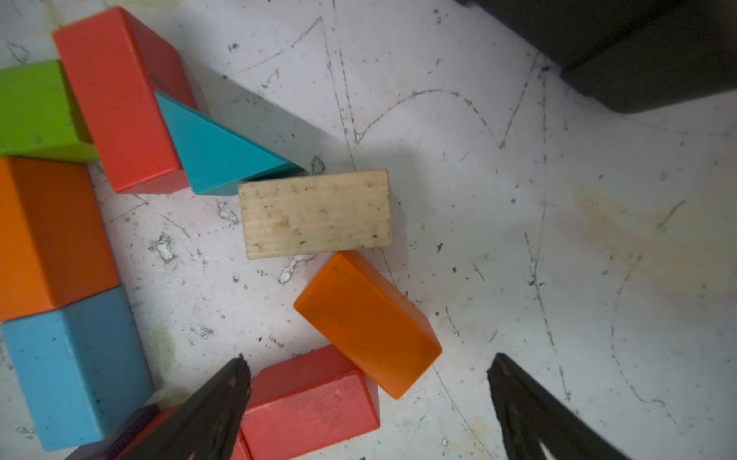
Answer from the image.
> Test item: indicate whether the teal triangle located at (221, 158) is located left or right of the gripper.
Left.
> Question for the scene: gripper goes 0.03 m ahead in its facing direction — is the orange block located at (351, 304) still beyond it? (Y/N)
N.
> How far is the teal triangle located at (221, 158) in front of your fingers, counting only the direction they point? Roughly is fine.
4 cm.
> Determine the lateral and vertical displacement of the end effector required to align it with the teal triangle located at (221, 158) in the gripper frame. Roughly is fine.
Left 6 cm; up 6 cm.
